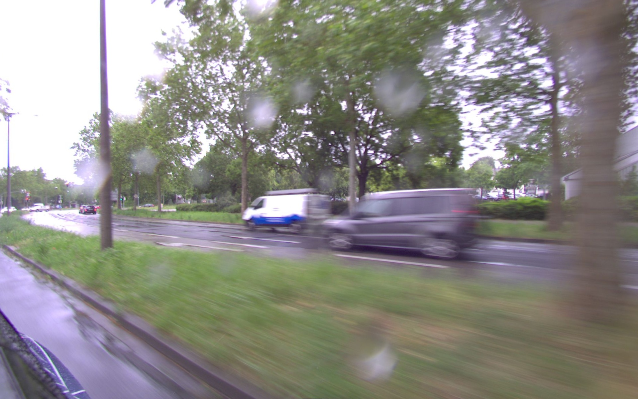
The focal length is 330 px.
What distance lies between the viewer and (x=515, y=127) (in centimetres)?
1889

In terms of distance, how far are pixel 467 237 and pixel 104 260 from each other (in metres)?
9.18

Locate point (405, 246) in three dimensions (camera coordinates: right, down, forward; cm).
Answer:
(246, 125, 890)

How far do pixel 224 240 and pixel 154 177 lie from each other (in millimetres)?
37235

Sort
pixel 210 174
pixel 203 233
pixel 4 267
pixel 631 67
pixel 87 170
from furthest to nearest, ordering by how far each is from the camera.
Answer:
pixel 87 170 → pixel 210 174 → pixel 203 233 → pixel 4 267 → pixel 631 67

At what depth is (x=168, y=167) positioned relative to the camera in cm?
4580

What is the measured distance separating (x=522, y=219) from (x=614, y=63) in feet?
17.8

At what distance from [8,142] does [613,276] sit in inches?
1887

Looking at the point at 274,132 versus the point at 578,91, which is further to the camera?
the point at 274,132

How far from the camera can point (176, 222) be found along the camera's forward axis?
104ft

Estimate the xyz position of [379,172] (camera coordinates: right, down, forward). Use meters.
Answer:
(6.59, -2.53, 33.36)

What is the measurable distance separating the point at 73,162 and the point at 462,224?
65630mm

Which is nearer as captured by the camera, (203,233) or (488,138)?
(203,233)

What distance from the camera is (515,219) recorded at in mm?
7401

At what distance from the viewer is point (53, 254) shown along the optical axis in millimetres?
8664

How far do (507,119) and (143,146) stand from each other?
1433 inches

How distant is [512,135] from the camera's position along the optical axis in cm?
2001

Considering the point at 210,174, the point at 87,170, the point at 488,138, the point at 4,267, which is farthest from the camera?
the point at 87,170

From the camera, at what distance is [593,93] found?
9.31 ft

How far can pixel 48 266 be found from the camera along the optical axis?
7.46 metres

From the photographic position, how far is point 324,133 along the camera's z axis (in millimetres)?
26128

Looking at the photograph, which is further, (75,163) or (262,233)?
(75,163)

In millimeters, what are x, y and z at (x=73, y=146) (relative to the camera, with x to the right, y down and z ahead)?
(-40487, -8537, 55732)
